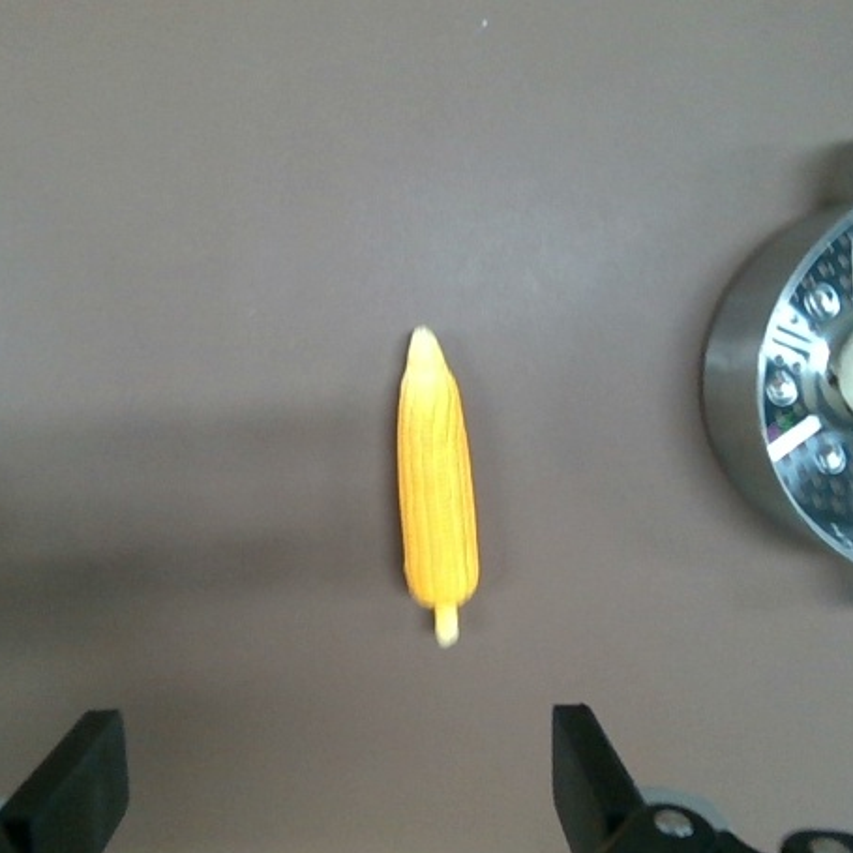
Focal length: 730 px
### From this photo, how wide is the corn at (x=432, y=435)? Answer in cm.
I'd say 4.6 centimetres.

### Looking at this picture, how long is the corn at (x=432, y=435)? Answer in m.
Looks like 0.213 metres.

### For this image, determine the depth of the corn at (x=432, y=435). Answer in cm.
Around 45.6 centimetres.

